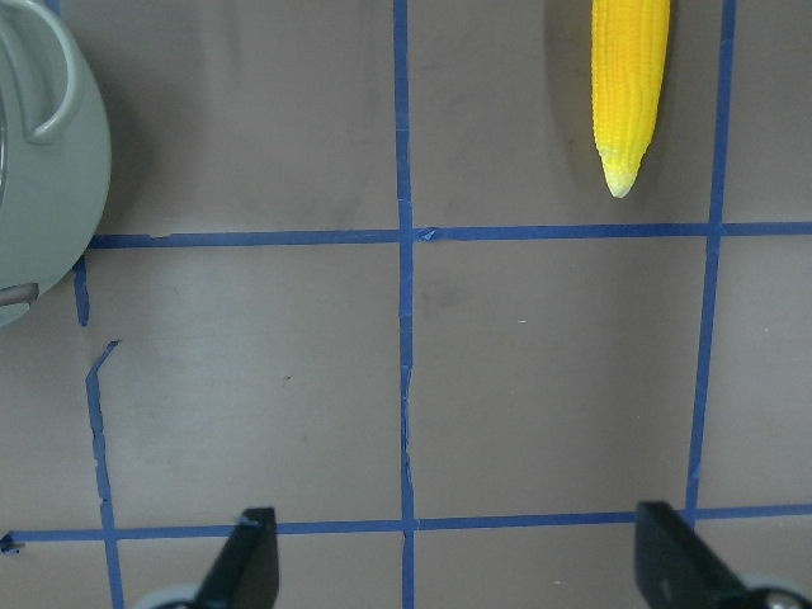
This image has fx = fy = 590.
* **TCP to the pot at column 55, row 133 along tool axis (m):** 0.171
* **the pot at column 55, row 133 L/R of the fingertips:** left
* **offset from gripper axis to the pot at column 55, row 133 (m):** 0.205 to the left, 0.134 up
